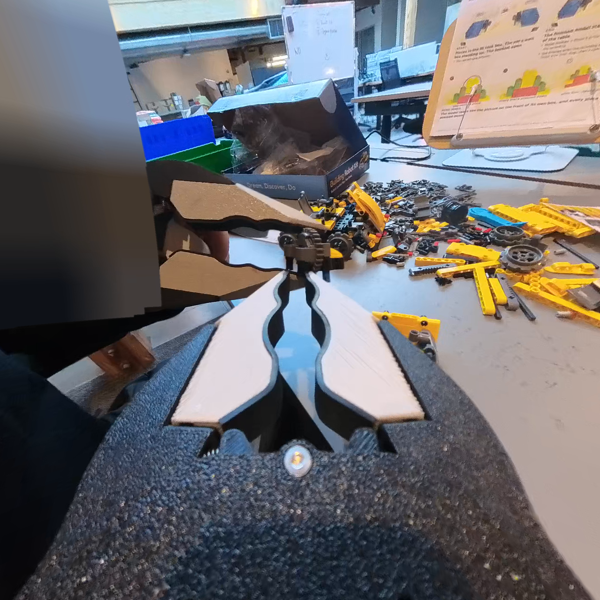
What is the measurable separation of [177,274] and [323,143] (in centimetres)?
60.5

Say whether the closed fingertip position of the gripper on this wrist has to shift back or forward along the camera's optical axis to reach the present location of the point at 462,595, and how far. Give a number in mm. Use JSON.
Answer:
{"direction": "back", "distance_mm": 116}

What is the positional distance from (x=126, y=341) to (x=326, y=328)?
4.108 feet

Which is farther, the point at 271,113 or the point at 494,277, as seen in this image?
the point at 271,113

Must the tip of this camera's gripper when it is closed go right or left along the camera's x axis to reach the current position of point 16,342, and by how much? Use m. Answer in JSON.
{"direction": "left", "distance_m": 0.319}

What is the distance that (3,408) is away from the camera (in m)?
0.161

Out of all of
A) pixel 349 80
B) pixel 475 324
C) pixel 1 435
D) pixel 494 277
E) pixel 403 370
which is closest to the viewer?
pixel 403 370

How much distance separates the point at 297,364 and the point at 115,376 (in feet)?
4.065

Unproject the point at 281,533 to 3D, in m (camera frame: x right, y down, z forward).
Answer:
(-0.003, 0.039, 0.042)

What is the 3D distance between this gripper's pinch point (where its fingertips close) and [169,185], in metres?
0.102

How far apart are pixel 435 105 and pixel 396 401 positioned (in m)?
0.675

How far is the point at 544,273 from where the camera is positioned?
0.278m

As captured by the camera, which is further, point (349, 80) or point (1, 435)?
point (349, 80)

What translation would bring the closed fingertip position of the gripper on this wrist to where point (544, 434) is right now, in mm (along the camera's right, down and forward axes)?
(161, 103, 13)

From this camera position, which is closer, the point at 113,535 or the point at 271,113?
the point at 113,535

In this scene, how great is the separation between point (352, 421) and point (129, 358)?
132.2 cm

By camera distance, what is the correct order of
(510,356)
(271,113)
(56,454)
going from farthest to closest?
1. (271,113)
2. (510,356)
3. (56,454)

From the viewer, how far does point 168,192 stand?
0.160 metres

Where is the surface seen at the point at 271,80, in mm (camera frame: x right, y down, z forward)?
(-370, -2873, 3290)

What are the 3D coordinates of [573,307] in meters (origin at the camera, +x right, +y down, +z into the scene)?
(0.249, 0.007, 0.230)

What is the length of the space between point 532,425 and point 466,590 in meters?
0.193

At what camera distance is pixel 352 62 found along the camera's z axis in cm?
291.5

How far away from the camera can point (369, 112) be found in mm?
2272

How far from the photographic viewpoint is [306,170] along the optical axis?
54.5 cm

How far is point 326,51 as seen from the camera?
2741 mm

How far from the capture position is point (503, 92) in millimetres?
465

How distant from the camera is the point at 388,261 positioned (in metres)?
0.340
